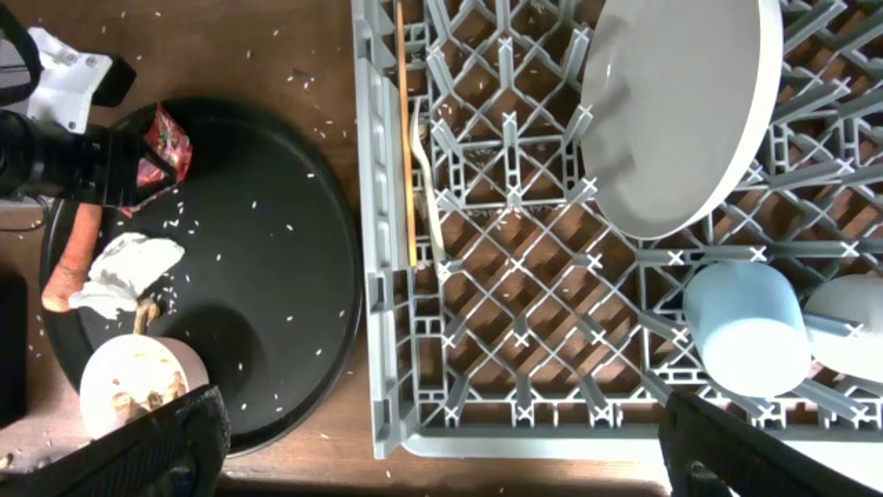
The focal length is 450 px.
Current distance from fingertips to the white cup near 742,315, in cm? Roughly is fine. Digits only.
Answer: 28
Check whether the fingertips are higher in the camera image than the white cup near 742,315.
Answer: no
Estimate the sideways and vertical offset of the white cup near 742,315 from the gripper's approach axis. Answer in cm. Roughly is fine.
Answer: 20 right; 9 down
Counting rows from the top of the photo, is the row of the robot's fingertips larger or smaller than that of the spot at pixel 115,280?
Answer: larger
